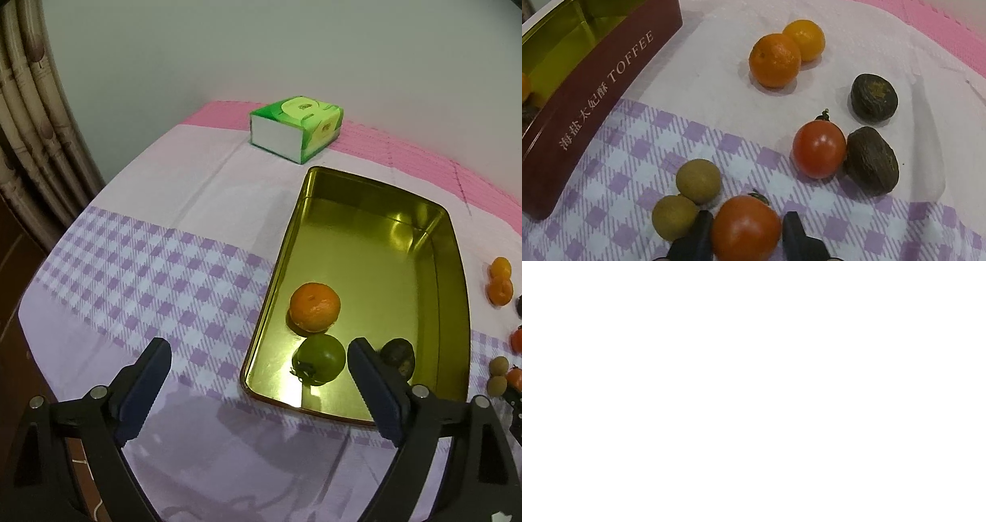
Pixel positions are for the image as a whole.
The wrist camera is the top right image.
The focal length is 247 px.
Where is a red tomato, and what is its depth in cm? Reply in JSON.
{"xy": [746, 232], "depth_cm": 9.6}
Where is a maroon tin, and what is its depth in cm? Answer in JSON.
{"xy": [602, 92], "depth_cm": 15.0}
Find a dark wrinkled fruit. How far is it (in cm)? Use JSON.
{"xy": [872, 160], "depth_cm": 11.3}
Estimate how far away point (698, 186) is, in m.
0.115
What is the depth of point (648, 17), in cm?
16.8
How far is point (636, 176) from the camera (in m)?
0.138
